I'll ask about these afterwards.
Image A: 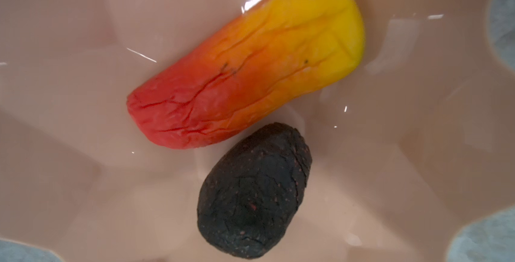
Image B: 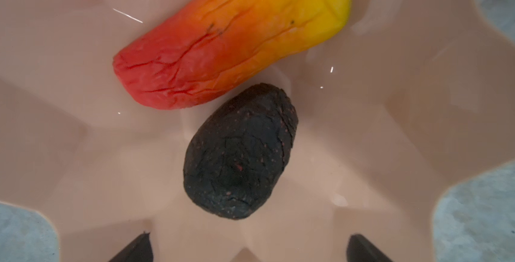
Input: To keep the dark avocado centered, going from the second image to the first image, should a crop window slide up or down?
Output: Down
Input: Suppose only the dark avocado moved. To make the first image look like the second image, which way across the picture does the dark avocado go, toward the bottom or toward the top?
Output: Toward the top
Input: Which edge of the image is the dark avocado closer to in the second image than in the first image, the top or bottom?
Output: Top
